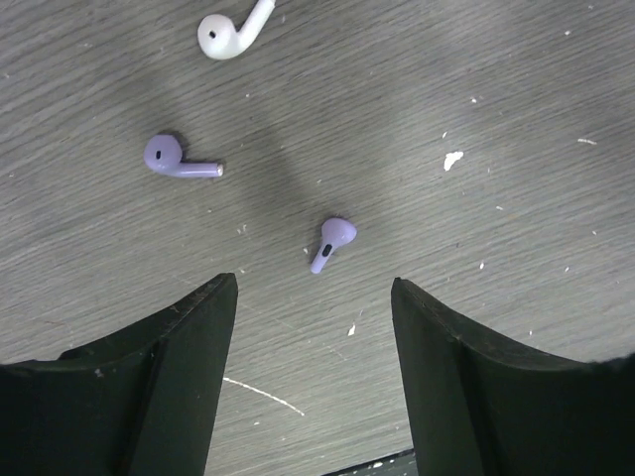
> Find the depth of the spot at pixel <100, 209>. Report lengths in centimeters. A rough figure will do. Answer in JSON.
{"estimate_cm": 18}
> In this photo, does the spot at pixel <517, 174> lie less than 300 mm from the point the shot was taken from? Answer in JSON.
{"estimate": true}
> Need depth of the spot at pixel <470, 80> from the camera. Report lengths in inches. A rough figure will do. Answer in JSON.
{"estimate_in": 7}
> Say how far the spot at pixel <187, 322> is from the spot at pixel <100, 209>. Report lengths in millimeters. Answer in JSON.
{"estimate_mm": 116}
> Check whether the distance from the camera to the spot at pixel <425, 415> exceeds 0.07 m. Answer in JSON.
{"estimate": true}
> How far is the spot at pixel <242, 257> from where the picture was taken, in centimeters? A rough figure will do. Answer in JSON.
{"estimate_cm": 20}
